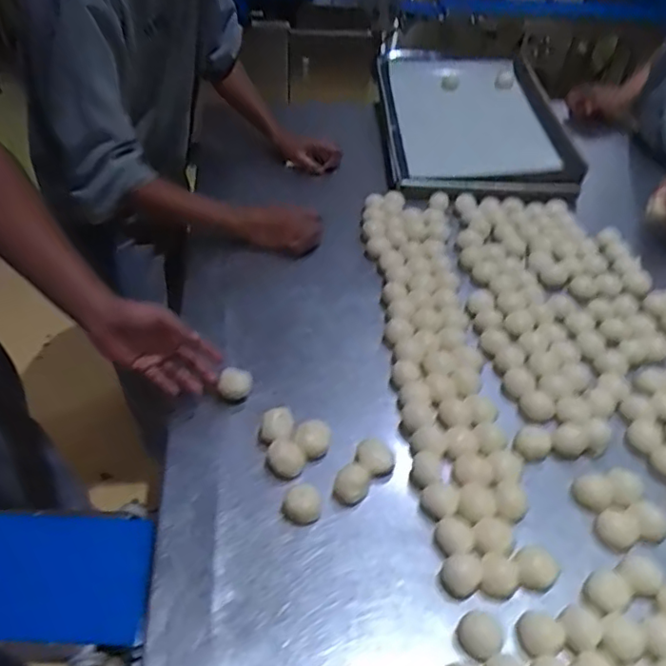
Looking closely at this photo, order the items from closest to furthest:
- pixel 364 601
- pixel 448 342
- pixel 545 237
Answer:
pixel 364 601
pixel 448 342
pixel 545 237

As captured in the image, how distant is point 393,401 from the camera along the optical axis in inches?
33.11

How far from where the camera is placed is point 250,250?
1119 millimetres

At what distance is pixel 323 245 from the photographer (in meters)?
1.115

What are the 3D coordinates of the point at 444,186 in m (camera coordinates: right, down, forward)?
(0.220, -0.290, 1.189)

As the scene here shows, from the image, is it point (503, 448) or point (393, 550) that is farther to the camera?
point (503, 448)

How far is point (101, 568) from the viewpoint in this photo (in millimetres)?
769

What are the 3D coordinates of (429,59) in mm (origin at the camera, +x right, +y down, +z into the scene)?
(225, -638, 1405)

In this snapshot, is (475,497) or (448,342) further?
(448,342)

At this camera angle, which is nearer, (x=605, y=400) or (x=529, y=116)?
(x=605, y=400)

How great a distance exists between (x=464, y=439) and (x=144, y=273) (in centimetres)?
91.8

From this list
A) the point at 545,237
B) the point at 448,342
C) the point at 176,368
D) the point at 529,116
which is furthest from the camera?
the point at 529,116

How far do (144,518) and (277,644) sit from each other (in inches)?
11.33

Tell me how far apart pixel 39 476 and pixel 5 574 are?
1.415 ft

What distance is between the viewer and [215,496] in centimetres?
72.0

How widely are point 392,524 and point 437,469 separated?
8.9 cm

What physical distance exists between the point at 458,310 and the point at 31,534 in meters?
0.667

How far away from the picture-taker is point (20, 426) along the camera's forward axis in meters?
1.099

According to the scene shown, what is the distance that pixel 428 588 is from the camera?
65.5cm

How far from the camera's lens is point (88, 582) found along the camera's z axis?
758mm

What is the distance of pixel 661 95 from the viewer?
136.1cm

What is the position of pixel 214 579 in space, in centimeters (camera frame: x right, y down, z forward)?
(-12.7, 26.5, 64.6)

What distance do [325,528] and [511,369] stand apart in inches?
14.26
